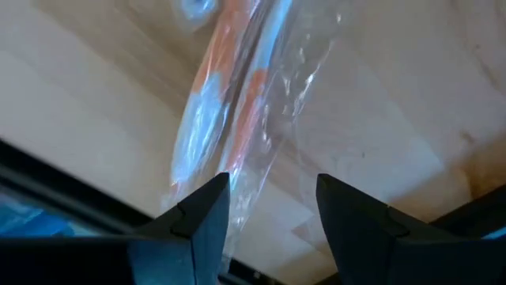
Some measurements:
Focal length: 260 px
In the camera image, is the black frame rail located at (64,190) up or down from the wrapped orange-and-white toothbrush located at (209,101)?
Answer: Down
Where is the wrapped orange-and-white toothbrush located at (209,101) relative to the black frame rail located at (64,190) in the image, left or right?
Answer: Right
